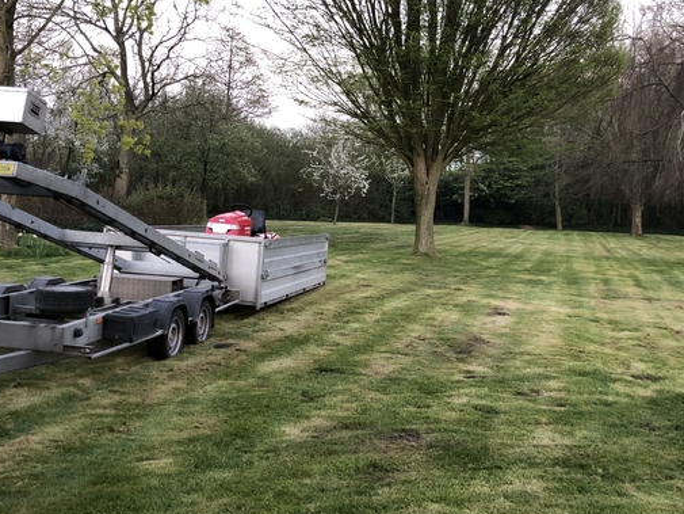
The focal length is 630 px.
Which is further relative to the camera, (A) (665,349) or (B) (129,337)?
(A) (665,349)

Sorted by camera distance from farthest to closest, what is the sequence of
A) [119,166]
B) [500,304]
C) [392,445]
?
[119,166]
[500,304]
[392,445]

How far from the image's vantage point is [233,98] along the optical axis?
33807 mm

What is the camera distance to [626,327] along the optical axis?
8.94 meters

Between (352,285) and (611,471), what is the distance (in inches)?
351

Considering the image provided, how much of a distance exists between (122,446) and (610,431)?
3436mm

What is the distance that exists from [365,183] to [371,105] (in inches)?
1104

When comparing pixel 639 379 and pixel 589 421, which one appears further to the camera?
pixel 639 379

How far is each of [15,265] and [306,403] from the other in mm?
10151

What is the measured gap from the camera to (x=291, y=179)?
4742 centimetres

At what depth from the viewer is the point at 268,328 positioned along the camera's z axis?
8224 mm

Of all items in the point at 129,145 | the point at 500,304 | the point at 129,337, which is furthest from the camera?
the point at 129,145

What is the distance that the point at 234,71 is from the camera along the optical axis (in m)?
31.1

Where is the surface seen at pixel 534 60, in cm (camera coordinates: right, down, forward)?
(520, -531, 1649)

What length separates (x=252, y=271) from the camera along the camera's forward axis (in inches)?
323

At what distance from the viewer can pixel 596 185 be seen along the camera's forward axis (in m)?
37.5

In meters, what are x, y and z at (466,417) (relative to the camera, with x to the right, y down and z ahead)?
(0.98, 1.25, 4.98)

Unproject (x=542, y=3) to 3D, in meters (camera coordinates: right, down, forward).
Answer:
(5.23, -6.62, 15.83)

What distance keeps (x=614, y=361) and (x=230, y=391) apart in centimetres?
415

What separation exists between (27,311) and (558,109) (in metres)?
15.4

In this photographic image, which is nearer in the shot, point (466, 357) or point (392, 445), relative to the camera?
point (392, 445)

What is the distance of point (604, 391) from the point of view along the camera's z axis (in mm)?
5685

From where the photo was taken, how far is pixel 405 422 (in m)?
4.83
